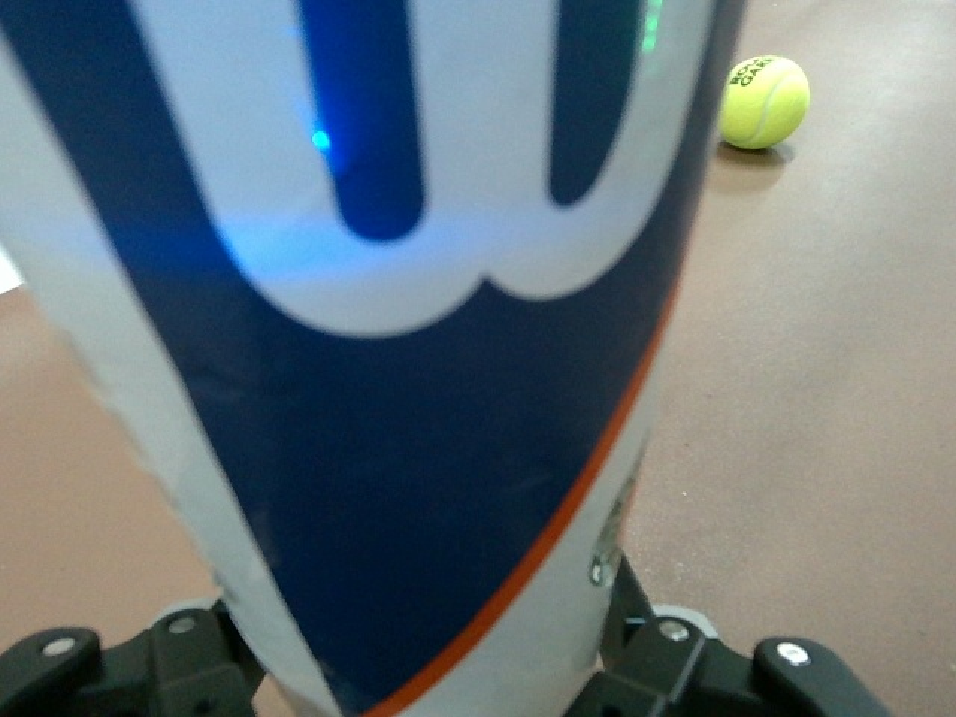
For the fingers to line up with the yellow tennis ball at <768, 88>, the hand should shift 219 mm right.
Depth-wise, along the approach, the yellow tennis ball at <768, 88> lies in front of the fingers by 278 mm.
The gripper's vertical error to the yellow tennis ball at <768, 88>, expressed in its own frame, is 241 mm up.
